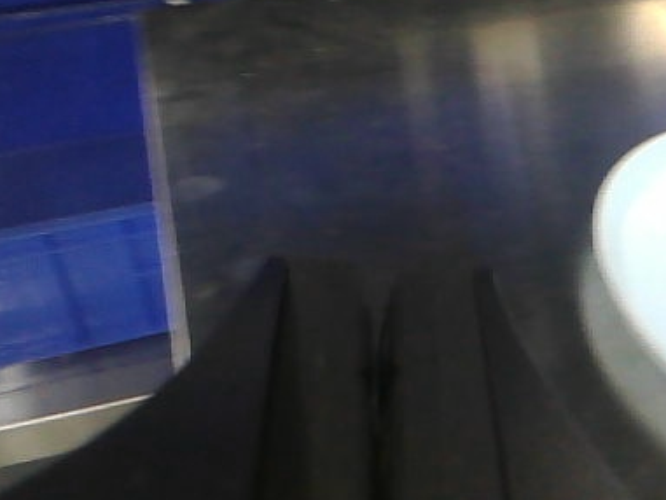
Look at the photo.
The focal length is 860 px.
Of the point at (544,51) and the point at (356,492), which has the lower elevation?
point at (544,51)
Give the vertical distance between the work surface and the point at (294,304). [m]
0.199
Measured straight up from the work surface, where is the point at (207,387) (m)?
0.209
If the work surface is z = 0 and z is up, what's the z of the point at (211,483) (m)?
0.217
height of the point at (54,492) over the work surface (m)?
0.220
